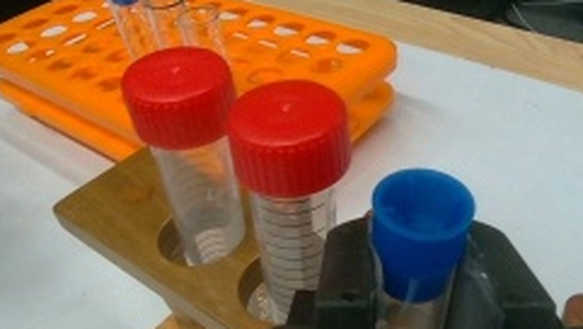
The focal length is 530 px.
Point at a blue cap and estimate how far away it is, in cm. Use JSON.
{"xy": [422, 201], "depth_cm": 7.5}
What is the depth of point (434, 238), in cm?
6.8
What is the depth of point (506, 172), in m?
0.270
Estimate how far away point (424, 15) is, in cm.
44.8
